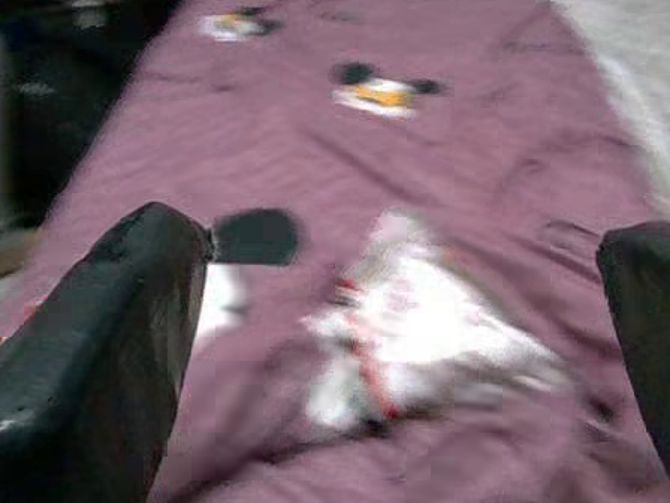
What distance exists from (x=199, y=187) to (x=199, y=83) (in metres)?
0.247

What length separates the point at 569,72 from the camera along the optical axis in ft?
2.366

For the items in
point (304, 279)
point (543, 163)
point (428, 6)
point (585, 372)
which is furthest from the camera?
point (428, 6)

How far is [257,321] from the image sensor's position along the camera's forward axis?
45.6cm

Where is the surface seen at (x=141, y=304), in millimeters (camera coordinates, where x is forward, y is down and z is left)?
(73, 6, 22)

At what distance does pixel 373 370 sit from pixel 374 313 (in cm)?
4.6

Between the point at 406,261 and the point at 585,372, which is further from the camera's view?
the point at 406,261

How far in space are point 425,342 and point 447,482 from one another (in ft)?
0.300

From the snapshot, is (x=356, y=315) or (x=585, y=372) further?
(x=356, y=315)

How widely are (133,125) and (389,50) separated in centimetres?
34.7

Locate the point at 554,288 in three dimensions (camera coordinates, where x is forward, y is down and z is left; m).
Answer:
(0.407, 0.024, -0.146)

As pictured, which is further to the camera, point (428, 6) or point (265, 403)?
point (428, 6)

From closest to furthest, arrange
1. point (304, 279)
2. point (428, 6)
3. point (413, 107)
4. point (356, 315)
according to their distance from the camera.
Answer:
point (356, 315) → point (304, 279) → point (413, 107) → point (428, 6)

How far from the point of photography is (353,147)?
653mm

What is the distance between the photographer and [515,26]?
819mm

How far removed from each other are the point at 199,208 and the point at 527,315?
341mm

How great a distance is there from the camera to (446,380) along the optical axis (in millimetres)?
396

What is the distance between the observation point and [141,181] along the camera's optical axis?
2.186 ft

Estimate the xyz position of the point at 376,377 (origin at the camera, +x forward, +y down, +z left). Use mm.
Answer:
(401, 81, -27)

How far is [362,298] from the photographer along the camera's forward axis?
0.446m

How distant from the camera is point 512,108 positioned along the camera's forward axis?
67.3 cm

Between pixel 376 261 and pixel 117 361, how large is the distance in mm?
408

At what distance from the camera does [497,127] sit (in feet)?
2.125
